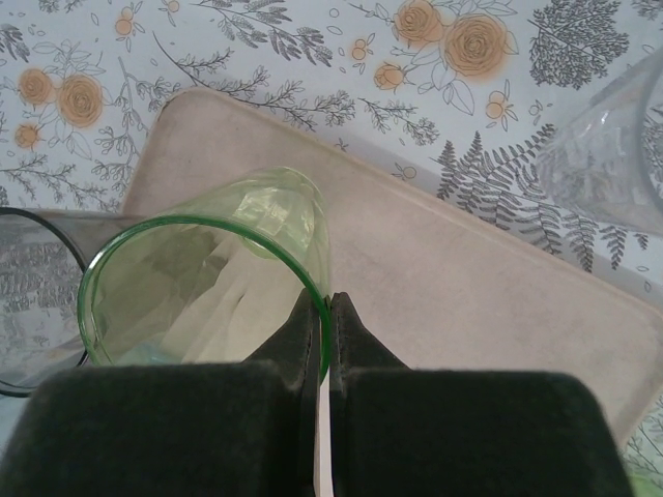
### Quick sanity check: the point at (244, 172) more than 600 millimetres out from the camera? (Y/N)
N.

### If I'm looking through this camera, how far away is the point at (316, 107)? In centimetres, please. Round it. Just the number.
28

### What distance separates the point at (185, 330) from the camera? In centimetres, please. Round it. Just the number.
17

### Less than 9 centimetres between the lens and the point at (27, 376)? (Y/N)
N.

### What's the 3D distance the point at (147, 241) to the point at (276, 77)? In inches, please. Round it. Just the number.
7

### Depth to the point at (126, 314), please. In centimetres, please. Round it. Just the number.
15

